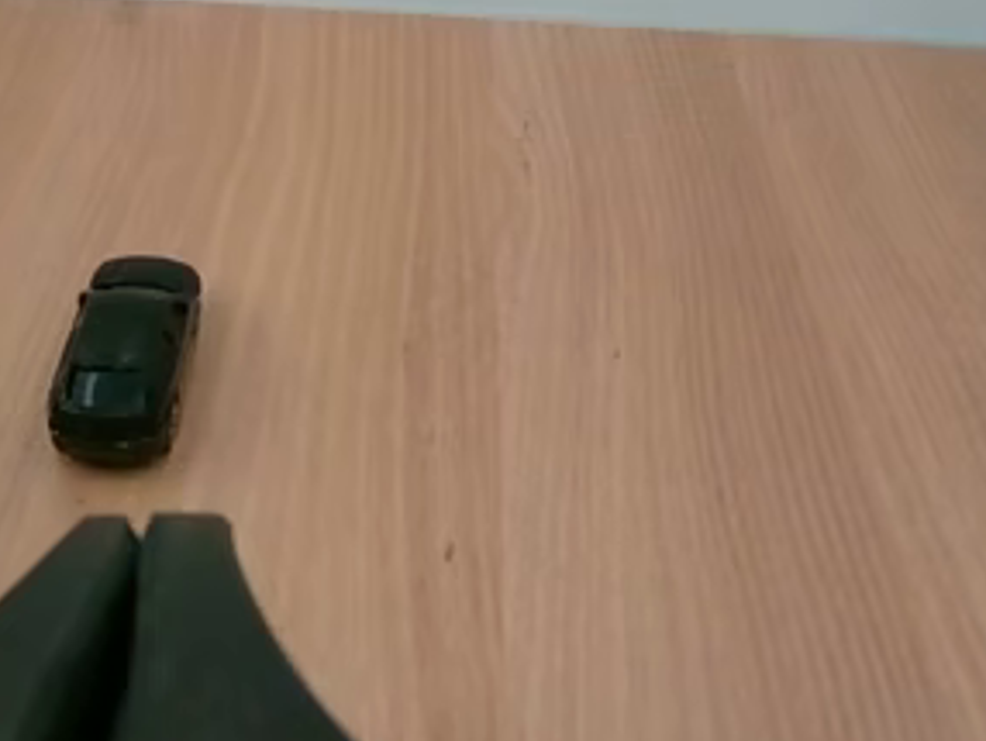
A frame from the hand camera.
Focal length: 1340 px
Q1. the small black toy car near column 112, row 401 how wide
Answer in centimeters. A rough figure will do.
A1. 3 centimeters

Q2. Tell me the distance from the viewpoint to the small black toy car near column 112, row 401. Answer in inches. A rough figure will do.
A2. 11 inches

